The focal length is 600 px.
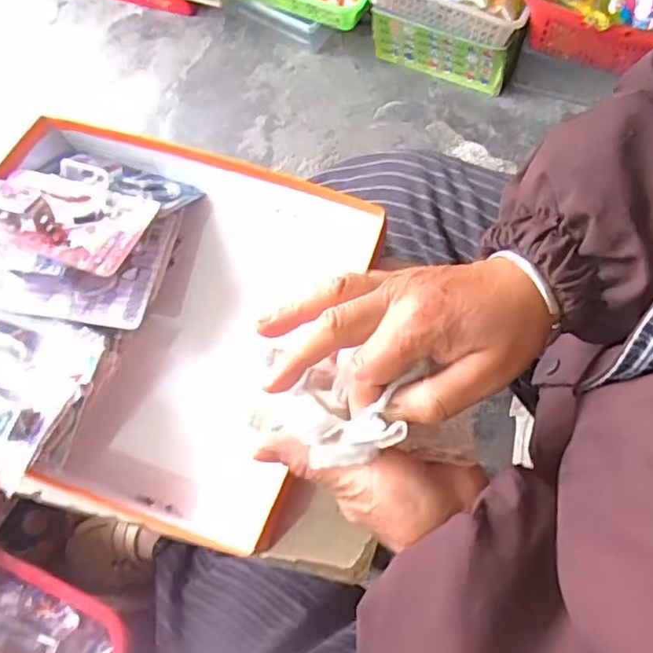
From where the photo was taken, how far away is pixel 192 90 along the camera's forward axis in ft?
3.542

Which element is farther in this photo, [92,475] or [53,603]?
[53,603]

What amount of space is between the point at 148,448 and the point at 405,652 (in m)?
0.246

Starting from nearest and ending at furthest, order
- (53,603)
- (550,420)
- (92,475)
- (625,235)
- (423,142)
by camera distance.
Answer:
(625,235) < (550,420) < (92,475) < (53,603) < (423,142)

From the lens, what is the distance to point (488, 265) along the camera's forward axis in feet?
1.043

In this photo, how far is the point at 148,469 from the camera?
438 millimetres

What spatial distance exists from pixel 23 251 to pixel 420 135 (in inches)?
28.55

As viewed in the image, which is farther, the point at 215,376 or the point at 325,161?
the point at 325,161

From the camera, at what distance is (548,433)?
1.297 ft

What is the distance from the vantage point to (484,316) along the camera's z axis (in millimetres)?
288

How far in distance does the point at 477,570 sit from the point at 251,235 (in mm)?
325

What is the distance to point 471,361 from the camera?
28.8cm

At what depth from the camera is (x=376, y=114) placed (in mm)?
1021

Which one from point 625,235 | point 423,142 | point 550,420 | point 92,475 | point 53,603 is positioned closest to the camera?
point 625,235

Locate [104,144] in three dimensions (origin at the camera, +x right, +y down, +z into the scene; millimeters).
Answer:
(-182, -151, 505)

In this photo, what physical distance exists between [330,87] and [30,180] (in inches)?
27.55

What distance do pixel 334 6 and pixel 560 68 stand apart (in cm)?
38.2

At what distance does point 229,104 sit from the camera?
1068 millimetres

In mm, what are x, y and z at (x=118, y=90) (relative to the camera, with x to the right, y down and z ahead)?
(-407, -465, 1194)

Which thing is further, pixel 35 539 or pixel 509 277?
pixel 35 539

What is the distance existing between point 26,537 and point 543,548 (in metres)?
0.479

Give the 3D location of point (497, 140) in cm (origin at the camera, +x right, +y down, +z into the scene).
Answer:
(29.0, -31.6, 97.8)

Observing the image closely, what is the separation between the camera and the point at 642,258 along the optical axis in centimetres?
27.9
